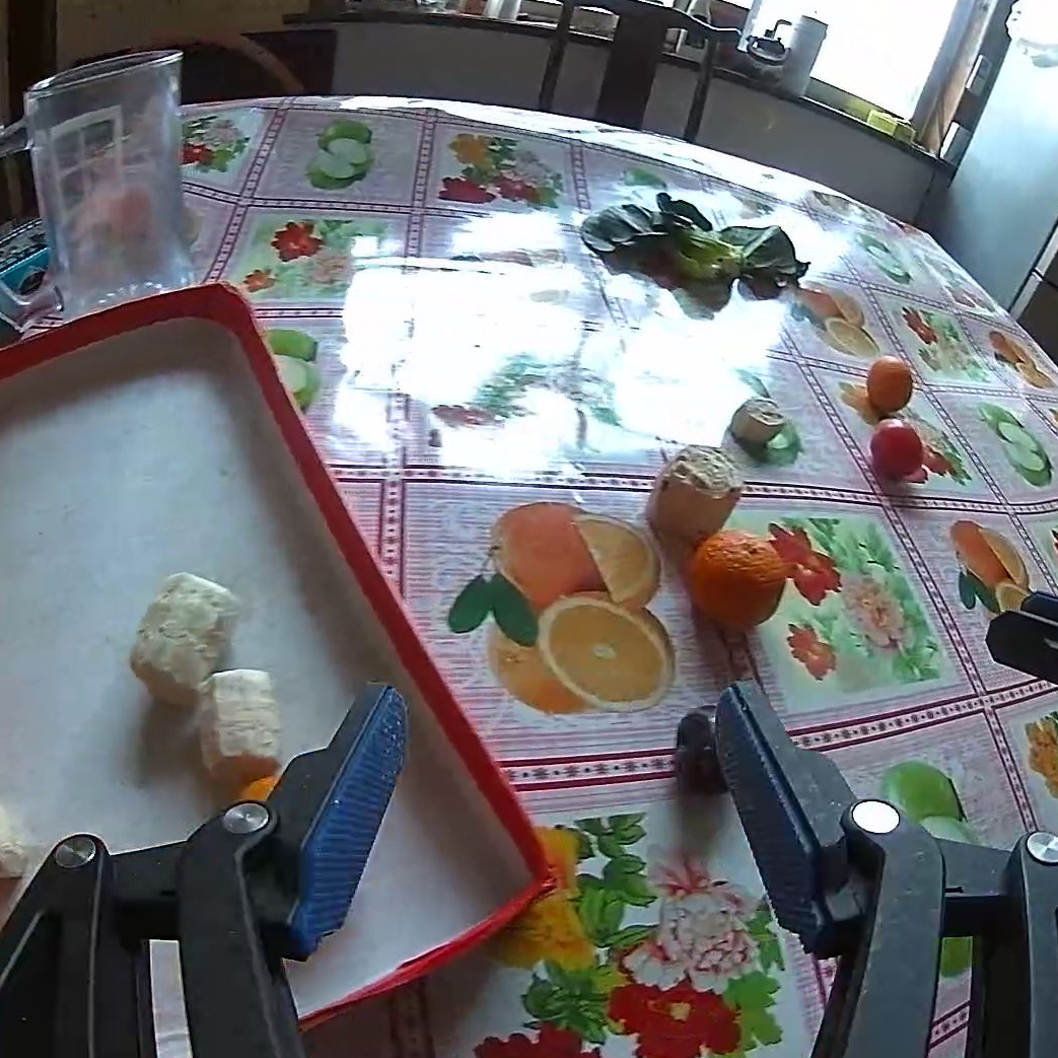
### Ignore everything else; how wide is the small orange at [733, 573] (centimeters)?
3.5cm.

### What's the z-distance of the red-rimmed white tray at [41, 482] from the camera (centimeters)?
19.5cm.

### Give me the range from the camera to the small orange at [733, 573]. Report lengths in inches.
8.3in.

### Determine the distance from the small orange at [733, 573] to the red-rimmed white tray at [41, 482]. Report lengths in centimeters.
28.0cm.

